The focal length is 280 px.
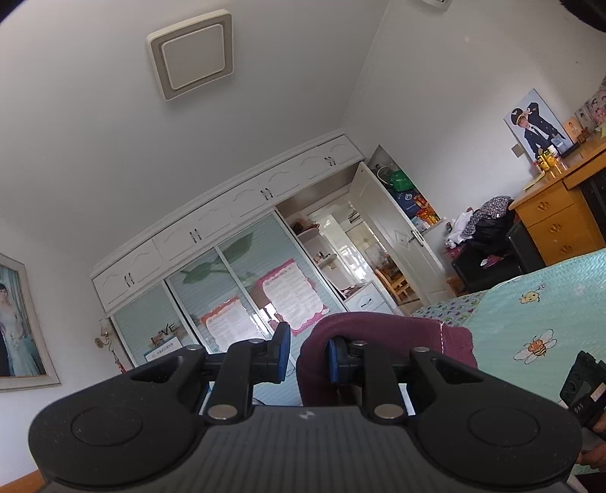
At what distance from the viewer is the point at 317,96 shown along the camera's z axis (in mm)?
2503

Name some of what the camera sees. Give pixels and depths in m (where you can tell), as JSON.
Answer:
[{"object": "maroon garment", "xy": [383, 341]}, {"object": "square ceiling light", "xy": [191, 53], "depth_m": 1.286}, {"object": "bed", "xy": [549, 303], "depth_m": 0.691}, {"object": "white wardrobe", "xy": [227, 243], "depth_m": 2.864}, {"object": "wooden dresser", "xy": [561, 212]}]

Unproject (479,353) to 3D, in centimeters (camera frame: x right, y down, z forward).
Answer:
(60.9, 32.3, 83.4)

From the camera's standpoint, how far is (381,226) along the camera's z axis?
346.4 centimetres

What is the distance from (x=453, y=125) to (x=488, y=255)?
3.771ft

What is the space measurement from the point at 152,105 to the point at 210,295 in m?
1.838

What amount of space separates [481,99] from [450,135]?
0.504 m

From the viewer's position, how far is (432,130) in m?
2.244

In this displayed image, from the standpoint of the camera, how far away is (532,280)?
0.921 m

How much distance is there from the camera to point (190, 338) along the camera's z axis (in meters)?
2.545

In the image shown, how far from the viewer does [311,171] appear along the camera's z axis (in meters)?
3.159

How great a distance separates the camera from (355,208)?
3.700m

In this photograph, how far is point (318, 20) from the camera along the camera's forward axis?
5.189 feet

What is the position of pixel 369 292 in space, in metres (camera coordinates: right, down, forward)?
(0.655, 0.316, 2.942)

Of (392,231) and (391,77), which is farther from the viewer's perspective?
(392,231)

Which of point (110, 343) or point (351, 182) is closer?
point (110, 343)

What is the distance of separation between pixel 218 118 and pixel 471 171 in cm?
222.0

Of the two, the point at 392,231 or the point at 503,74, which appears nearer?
the point at 503,74
